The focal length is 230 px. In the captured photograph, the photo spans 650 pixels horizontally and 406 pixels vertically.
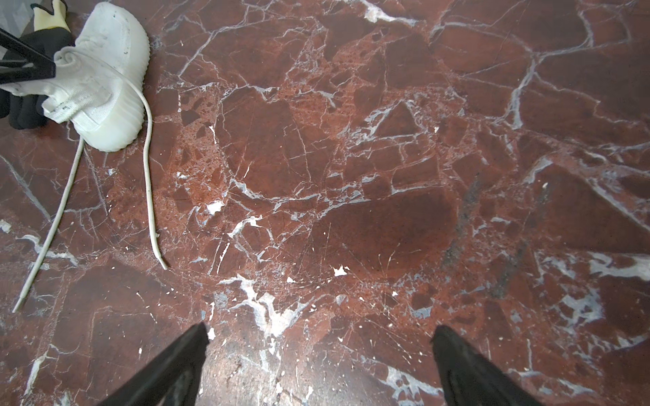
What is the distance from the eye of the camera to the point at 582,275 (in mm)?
182

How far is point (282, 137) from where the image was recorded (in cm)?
26.9

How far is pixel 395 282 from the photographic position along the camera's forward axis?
0.682 feet

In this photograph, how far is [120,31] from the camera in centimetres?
33.6

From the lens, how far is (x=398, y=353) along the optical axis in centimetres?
19.4

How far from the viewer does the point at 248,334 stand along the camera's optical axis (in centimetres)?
22.3

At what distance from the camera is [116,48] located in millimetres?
324

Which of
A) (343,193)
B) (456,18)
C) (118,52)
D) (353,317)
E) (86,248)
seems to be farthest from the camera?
(118,52)

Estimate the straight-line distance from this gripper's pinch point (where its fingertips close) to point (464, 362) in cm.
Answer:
5.3

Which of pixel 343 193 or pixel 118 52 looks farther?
pixel 118 52

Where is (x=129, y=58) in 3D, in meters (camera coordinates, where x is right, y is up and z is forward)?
(-0.265, 0.195, 0.325)

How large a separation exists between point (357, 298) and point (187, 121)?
0.971 ft

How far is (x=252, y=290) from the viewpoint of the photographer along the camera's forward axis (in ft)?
0.76

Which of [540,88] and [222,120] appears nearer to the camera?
[540,88]

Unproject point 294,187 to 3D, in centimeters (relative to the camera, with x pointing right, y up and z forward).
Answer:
(-2.4, 1.7, 25.0)

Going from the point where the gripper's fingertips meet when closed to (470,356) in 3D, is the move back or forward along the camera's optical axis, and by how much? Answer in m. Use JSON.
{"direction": "back", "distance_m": 0.021}

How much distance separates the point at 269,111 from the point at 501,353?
315 millimetres

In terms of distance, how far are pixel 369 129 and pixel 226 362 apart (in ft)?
0.86

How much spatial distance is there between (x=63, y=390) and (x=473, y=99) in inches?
20.64

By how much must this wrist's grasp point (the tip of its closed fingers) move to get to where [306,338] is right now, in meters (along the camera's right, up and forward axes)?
(-0.008, -0.066, 0.117)

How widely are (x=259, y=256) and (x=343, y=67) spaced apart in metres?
0.23

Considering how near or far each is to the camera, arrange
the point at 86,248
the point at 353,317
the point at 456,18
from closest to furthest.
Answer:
1. the point at 353,317
2. the point at 456,18
3. the point at 86,248

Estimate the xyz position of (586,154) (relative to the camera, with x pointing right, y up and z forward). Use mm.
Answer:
(238, 41, 202)

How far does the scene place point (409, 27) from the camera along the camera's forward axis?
0.27 m

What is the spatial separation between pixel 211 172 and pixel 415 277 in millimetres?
248

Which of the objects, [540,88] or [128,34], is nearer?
[540,88]

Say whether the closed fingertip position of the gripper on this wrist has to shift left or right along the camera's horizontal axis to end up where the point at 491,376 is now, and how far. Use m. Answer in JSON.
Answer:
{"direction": "right", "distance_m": 0.051}
